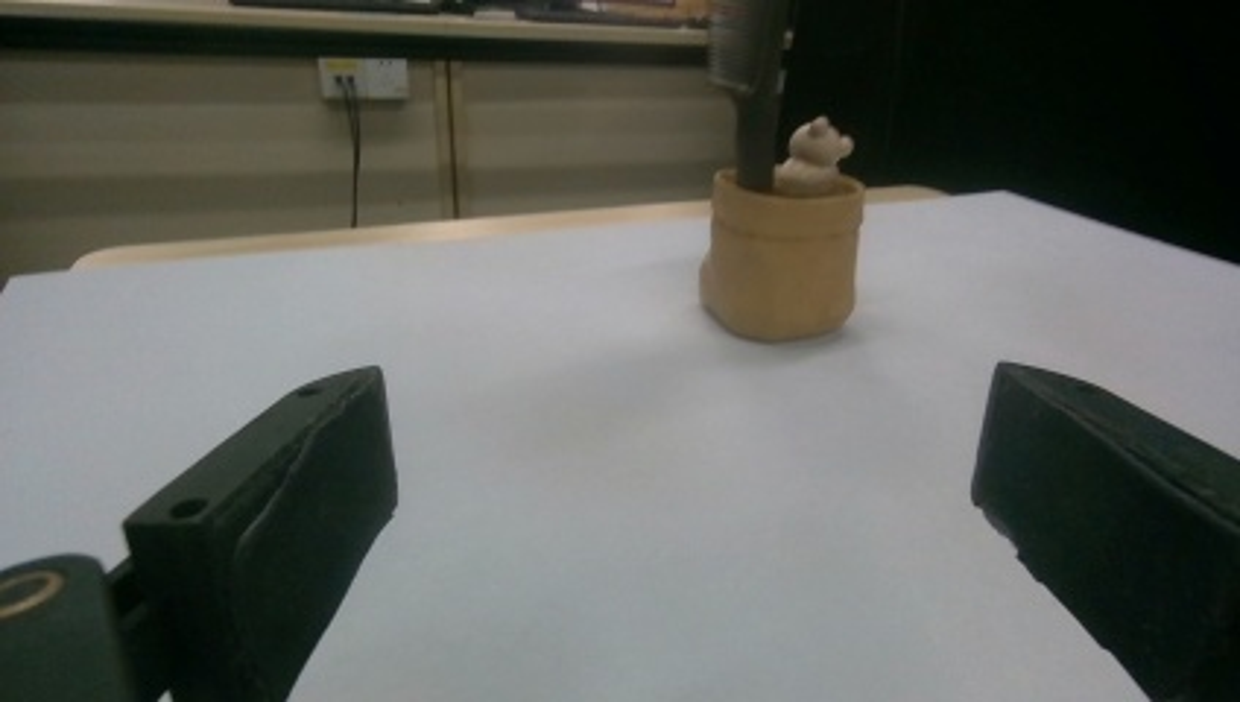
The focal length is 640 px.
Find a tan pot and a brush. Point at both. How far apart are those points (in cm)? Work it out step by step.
Tan pot: pixel (776, 282), depth ≈ 31.5 cm
Brush: pixel (750, 71), depth ≈ 27.3 cm
Offset in the image plane ≈ 8.9 cm
Depth offset = 31.5 − 27.3 = 4.2 cm
Straight-line distance = √(offset in the image plane² + depth offset²) = √(8.9² + 4.2²) = 9.8 cm
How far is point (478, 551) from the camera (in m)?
0.20
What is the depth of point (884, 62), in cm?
138.0
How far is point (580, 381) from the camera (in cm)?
29.3
